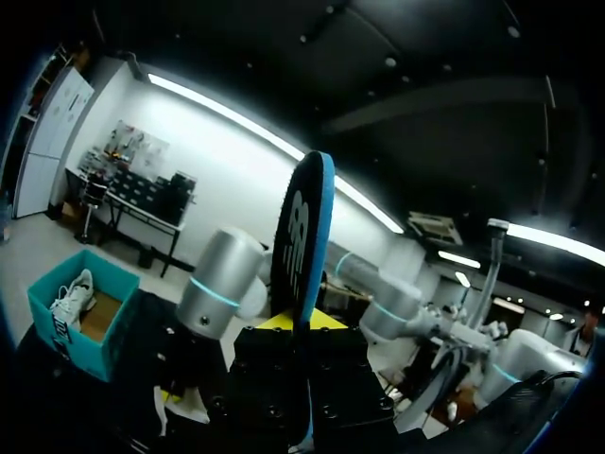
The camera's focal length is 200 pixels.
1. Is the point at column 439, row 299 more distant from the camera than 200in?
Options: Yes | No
Yes
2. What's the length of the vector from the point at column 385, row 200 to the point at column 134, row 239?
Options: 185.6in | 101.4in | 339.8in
185.6in
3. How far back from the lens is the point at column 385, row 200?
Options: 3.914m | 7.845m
3.914m
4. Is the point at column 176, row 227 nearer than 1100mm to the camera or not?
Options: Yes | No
No
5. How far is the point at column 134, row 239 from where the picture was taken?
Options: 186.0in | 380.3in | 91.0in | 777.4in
91.0in
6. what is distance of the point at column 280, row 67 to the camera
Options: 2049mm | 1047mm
2049mm
